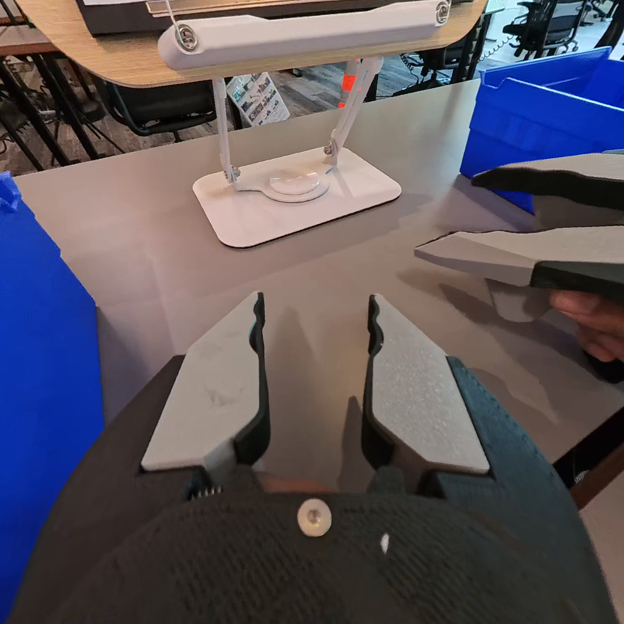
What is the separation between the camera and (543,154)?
27.4 cm

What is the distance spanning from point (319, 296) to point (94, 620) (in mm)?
215

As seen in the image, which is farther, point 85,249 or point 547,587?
point 85,249

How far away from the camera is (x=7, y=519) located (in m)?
0.089

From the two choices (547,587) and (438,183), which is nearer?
(547,587)

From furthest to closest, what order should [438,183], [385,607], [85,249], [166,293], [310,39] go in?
1. [438,183]
2. [85,249]
3. [166,293]
4. [310,39]
5. [385,607]

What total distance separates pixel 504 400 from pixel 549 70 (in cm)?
40.3

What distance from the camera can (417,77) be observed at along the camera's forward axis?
3270mm

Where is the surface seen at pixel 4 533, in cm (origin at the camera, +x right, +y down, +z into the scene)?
(-9.4, 6.7, 8.6)

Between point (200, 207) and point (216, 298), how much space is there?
152 mm

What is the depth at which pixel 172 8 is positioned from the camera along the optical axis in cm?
17.4

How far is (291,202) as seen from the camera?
1.077 feet

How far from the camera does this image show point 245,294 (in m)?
0.248

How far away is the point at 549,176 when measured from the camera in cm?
16.5

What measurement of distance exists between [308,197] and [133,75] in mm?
184

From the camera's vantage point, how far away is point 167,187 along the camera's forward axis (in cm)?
37.0

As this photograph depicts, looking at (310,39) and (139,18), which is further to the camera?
(310,39)

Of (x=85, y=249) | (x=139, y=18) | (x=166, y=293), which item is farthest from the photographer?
(x=85, y=249)

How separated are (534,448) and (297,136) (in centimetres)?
51.5

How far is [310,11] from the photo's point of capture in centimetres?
19.9

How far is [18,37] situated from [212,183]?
2.105 meters

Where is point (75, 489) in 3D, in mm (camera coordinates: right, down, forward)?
(-48, 36, 57)

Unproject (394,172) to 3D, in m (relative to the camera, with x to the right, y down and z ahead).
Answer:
(0.109, -0.184, 0.378)
